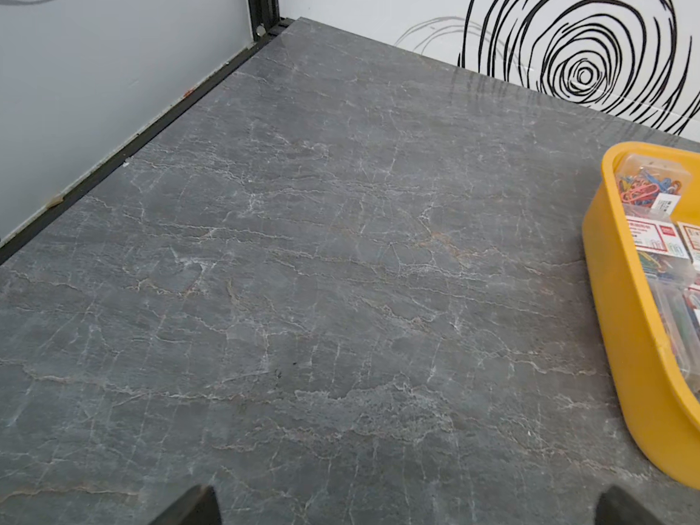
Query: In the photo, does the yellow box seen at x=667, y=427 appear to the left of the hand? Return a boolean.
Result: False
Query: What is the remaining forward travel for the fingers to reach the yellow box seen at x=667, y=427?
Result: 0.095 meters.
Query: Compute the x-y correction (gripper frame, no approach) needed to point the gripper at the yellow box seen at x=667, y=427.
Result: 0.138 meters right, 0.080 meters down.
